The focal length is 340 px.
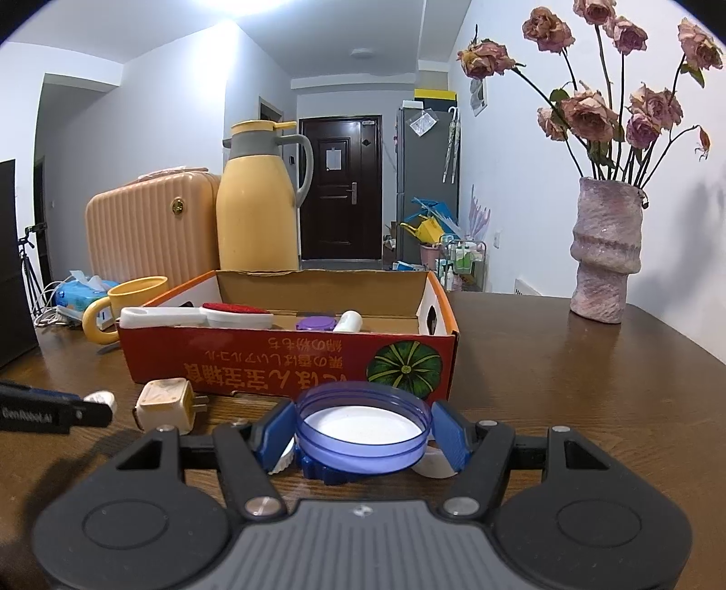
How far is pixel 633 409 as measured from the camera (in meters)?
0.251

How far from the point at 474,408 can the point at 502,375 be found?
74mm

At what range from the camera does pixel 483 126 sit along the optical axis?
6.028 feet

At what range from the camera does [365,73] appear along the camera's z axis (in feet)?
11.751

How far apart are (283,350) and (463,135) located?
2.894m

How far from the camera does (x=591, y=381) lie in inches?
12.11

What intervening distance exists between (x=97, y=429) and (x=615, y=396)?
20.05 inches

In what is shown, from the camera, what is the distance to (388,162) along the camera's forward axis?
4.241m

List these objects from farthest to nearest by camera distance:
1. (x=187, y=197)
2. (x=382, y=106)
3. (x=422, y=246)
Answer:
(x=382, y=106)
(x=422, y=246)
(x=187, y=197)

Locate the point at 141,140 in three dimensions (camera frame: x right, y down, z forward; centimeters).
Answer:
(-211.0, -177.6, 231.6)

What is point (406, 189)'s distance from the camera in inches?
111.49

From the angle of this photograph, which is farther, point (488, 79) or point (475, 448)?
point (488, 79)

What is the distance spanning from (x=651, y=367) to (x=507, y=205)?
1470 mm

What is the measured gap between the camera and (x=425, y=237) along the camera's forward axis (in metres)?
2.630

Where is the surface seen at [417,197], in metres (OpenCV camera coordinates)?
(0.478, -1.169, 2.846)

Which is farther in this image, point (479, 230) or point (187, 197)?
point (479, 230)

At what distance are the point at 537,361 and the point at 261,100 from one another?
12.456 feet

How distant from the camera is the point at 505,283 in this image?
1626 mm

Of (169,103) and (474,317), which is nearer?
(474,317)

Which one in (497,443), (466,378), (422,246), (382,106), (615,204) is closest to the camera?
(497,443)

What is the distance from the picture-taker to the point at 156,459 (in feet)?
0.244

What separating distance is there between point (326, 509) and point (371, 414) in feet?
0.326

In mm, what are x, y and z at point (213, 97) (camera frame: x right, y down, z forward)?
(-1288, -1969, 2177)
